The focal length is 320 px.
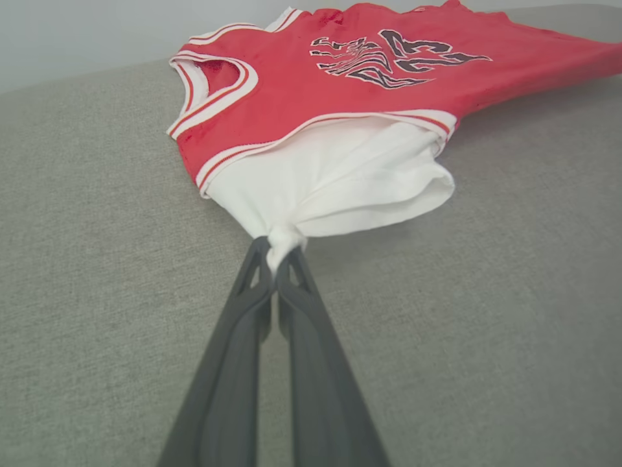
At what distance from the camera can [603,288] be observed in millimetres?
200

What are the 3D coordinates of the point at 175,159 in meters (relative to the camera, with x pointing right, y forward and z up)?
(-0.104, 0.235, 0.057)

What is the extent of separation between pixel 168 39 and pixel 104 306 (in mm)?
471

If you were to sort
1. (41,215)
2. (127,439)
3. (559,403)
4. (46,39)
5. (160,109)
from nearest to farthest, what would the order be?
(127,439) < (559,403) < (41,215) < (160,109) < (46,39)

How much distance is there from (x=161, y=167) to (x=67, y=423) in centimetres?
16.7

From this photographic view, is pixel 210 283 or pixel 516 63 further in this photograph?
pixel 516 63

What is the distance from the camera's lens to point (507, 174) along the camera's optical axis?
238 millimetres

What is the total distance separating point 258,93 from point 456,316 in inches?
8.86

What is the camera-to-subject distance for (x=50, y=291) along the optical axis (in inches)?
6.85

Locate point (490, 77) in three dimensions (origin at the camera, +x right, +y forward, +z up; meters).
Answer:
(0.153, 0.274, 0.133)

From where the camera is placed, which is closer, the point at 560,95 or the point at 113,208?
the point at 113,208

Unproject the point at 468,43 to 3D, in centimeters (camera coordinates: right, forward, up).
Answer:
(17.0, 34.3, 20.5)

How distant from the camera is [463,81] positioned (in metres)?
0.274

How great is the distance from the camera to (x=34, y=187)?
21.8 cm

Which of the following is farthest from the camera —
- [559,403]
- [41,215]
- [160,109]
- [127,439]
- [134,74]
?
[134,74]

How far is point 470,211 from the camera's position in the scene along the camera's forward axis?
0.219 meters

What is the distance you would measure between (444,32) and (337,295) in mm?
347

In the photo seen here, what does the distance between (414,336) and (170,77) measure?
0.328 metres

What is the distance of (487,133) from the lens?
0.858 feet

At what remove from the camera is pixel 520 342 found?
18.0 centimetres

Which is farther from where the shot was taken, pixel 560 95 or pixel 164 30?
pixel 164 30

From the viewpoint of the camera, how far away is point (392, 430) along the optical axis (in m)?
0.156

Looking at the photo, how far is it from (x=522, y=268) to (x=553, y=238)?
3.6cm
